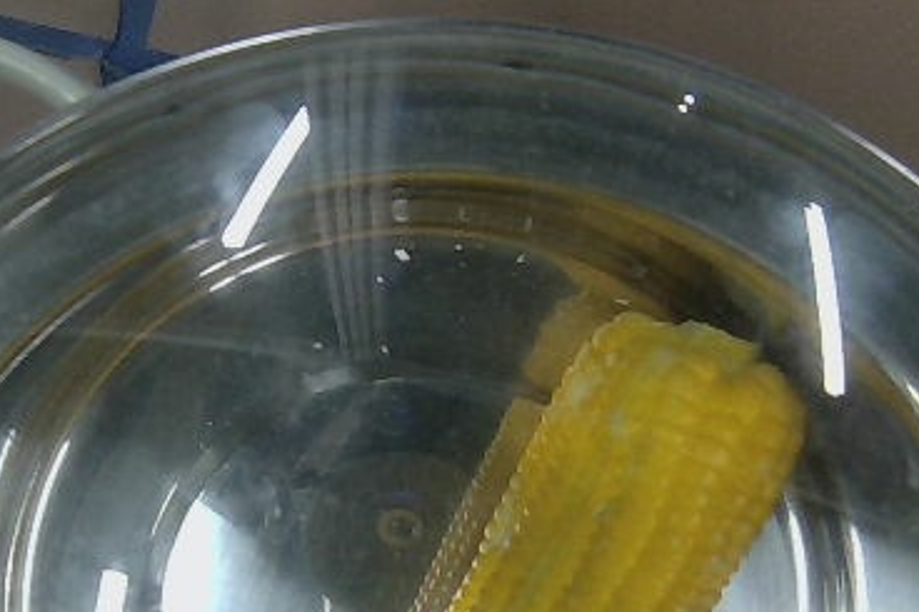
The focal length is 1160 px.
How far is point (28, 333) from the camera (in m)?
0.207
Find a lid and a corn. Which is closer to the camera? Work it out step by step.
Lid: pixel (116, 453), depth ≈ 25.2 cm
Corn: pixel (655, 465), depth ≈ 22.5 cm
Compare the depths: 22.5 < 25.2
Closer: corn
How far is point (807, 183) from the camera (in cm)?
18.9
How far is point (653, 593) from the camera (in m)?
0.232
